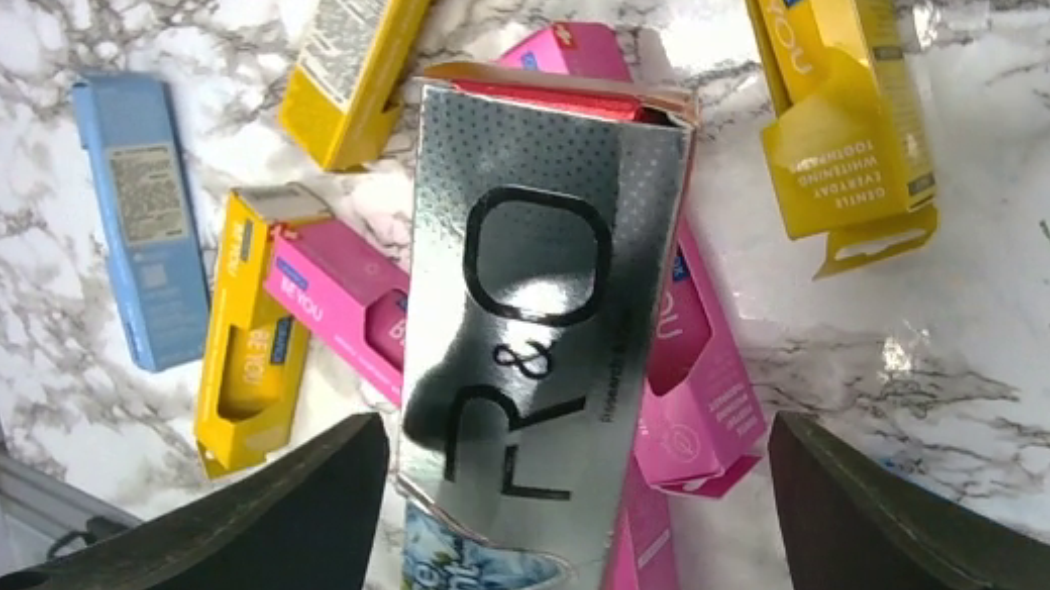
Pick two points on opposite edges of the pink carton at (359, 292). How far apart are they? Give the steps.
Real span ~ 4.8 cm
Opposite edges: (320, 338), (389, 258)
Apparent span = sqrt((389 - 320)**2 + (338 - 258)**2) = 106 px
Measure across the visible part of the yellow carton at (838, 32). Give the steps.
Real span ~ 3.9 cm
Opposite edges: (762, 54), (892, 18)
Apparent span = sqrt((892 - 762)**2 + (54 - 18)**2) = 135 px
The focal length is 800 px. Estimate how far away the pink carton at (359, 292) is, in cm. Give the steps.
Distance from the camera = focal length * real span / apparent span = 800 * 4.8 / 106 = 36.2 cm
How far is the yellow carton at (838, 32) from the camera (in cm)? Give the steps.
Distance from the camera = focal length * real span / apparent span = 800 * 3.9 / 135 = 23.1 cm
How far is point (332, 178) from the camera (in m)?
0.39
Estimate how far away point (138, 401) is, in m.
0.56
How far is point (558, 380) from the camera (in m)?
0.15
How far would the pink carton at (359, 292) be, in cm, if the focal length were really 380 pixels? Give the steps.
Distance from the camera = focal length * real span / apparent span = 380 * 4.8 / 106 = 17.2 cm
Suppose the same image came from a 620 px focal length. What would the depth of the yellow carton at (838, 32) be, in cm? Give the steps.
Distance from the camera = focal length * real span / apparent span = 620 * 3.9 / 135 = 17.9 cm
